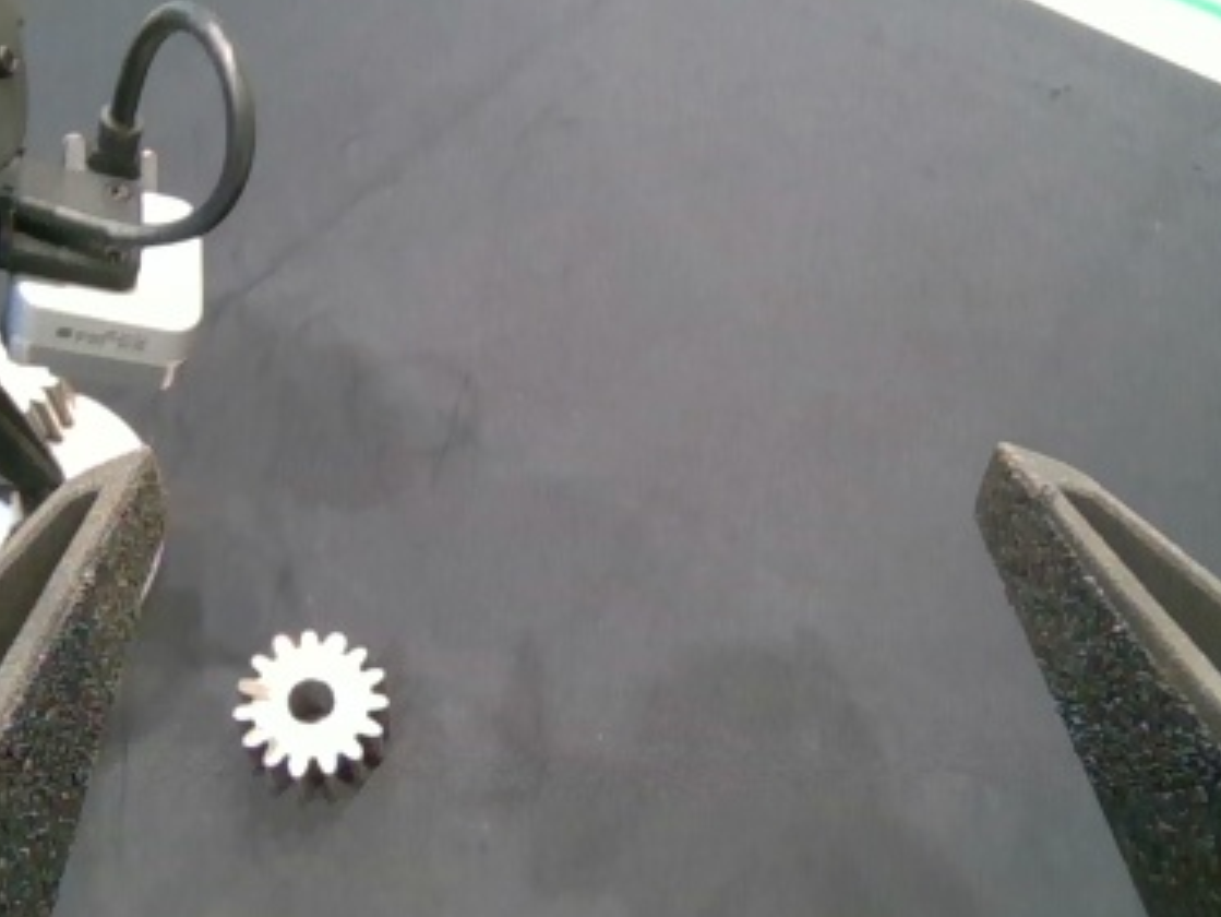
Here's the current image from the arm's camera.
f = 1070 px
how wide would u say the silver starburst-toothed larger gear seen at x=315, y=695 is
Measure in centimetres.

4.8

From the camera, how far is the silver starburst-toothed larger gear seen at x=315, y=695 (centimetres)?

36.3

